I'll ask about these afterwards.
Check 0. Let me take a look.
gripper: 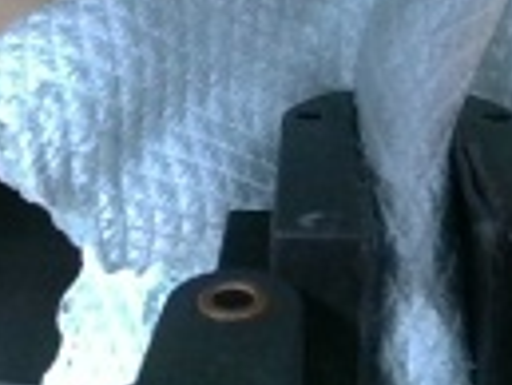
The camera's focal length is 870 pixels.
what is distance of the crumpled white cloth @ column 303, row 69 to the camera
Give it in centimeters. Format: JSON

{"estimate_cm": 10.9}

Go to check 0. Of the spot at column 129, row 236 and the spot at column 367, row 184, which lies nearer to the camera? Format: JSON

{"estimate": "spot at column 367, row 184"}

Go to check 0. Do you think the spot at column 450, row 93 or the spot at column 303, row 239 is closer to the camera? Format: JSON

{"estimate": "spot at column 303, row 239"}

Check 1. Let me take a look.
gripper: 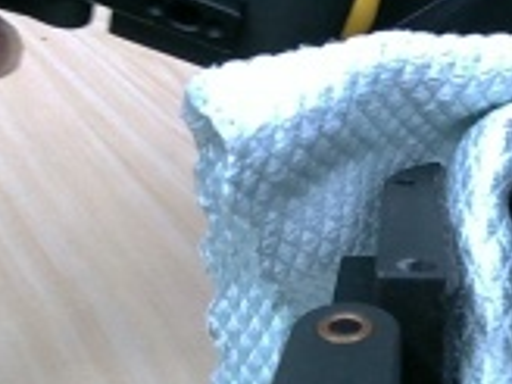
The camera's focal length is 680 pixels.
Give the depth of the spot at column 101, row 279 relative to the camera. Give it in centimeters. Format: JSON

{"estimate_cm": 26.5}

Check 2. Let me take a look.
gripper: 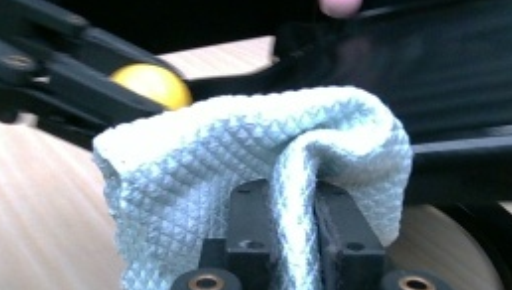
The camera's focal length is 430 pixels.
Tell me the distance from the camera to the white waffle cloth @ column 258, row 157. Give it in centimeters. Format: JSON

{"estimate_cm": 10.5}

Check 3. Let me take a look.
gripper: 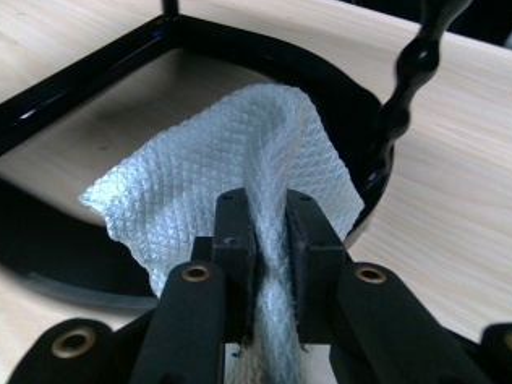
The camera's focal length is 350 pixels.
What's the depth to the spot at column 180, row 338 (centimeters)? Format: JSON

{"estimate_cm": 5.3}

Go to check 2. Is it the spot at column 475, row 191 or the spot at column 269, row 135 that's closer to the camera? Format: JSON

{"estimate": "spot at column 269, row 135"}

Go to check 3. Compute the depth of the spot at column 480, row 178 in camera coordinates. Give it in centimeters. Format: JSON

{"estimate_cm": 22.6}

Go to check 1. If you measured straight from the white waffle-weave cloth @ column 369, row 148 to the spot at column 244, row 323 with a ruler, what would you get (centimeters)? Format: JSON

{"estimate_cm": 3.7}

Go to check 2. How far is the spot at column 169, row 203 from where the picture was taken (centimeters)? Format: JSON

{"estimate_cm": 10.2}

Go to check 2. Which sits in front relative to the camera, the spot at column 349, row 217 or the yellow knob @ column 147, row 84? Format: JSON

{"estimate": "spot at column 349, row 217"}

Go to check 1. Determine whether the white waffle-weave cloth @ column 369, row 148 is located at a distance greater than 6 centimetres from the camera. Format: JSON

{"estimate": true}

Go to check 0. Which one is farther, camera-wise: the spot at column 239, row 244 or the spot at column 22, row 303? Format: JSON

{"estimate": "spot at column 22, row 303"}

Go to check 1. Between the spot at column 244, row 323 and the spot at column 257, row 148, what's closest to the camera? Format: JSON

{"estimate": "spot at column 257, row 148"}

